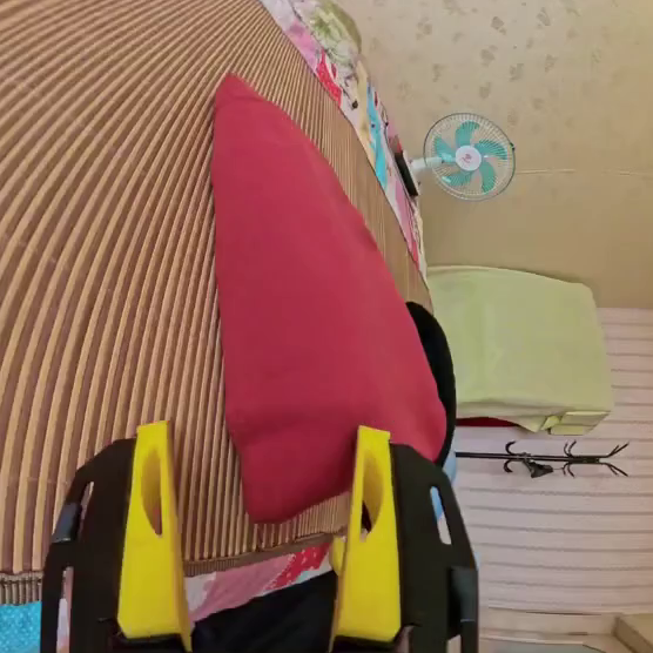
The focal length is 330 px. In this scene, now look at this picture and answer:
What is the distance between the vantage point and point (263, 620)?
319 millimetres

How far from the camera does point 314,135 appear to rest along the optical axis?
55.5 centimetres

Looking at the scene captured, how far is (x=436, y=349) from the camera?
565 millimetres

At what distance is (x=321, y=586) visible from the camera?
1.359 ft
